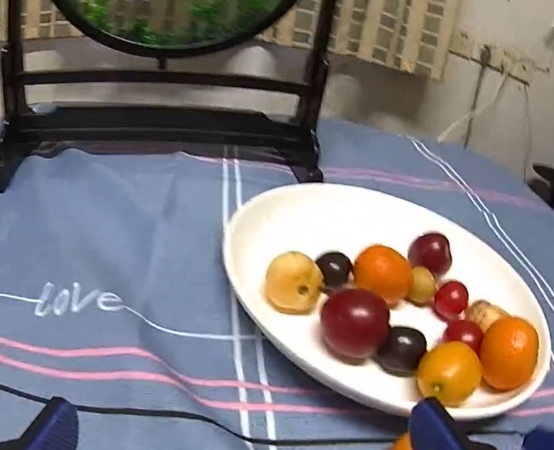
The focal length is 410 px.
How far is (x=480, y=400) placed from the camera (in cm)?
21.3

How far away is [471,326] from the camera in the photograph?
9.45 inches

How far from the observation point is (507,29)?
3.404ft

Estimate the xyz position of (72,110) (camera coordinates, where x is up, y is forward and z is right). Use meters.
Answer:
(0.136, 0.413, -0.225)

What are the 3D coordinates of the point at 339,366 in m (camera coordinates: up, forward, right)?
(-0.081, 0.229, 0.037)

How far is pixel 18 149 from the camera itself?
1.280ft

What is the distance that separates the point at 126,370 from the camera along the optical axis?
192mm

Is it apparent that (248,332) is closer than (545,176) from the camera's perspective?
Yes

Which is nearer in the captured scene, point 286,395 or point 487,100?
point 286,395

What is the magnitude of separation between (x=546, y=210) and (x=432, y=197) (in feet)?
0.766

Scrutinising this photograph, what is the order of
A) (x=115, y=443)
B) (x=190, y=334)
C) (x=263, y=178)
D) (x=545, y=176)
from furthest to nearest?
(x=545, y=176)
(x=263, y=178)
(x=190, y=334)
(x=115, y=443)

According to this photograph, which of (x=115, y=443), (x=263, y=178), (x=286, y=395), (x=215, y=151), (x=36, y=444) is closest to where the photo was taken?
(x=36, y=444)

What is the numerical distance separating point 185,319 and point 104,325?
5.2 centimetres

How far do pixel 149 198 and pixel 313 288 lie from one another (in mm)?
190

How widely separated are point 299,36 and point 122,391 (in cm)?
94.0

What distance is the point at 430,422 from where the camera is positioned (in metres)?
0.094

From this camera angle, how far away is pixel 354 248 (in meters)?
0.345

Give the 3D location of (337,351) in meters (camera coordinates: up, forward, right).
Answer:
(-0.071, 0.227, 0.035)

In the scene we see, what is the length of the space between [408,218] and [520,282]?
123 mm

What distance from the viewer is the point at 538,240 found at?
0.441m

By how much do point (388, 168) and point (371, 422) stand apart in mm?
383

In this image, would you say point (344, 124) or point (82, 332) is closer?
point (82, 332)

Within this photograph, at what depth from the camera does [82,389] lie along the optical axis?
185 mm
